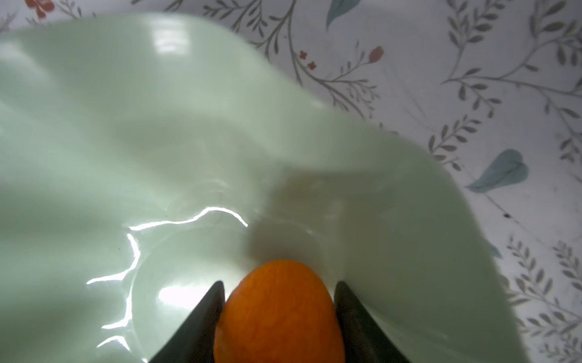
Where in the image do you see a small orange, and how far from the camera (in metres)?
(x=279, y=314), 0.072 metres
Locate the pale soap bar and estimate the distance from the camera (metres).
No pale soap bar in view, so I can't say.
